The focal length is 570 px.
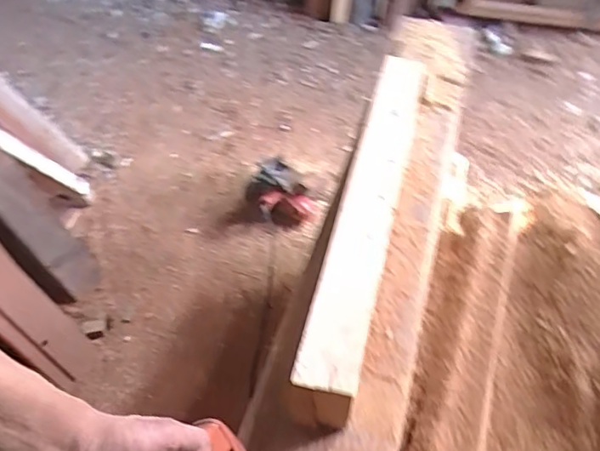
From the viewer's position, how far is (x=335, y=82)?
253.6 centimetres

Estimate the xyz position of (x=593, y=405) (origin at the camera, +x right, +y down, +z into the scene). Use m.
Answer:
(0.450, 0.275, 0.868)

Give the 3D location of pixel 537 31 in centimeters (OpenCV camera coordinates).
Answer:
(107.7, -87.7, 256.9)

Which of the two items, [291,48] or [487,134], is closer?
[487,134]

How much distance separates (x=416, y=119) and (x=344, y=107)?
52.51 inches

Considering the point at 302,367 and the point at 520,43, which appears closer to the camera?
the point at 302,367

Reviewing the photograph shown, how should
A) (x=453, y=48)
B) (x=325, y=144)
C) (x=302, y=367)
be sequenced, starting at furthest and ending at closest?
(x=325, y=144) > (x=453, y=48) > (x=302, y=367)

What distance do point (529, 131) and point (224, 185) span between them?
1280mm

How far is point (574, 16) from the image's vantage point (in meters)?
2.435

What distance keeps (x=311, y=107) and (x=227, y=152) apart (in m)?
0.419

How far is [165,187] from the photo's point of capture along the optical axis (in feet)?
6.735

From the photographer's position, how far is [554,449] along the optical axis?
0.869 metres

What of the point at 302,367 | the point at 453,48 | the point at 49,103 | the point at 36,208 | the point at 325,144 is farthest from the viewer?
the point at 49,103

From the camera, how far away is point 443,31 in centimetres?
148.2

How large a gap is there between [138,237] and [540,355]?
1.324 m

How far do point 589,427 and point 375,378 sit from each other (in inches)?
13.60

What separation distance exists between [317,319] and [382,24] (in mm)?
2253

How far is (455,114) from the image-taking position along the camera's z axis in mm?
1223

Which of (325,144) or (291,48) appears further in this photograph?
(291,48)

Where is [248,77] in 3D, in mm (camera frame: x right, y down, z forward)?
(-238, -683, 2623)

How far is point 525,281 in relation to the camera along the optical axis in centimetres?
110.3

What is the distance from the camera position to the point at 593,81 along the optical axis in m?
2.351

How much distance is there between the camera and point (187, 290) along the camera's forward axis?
174.5 cm
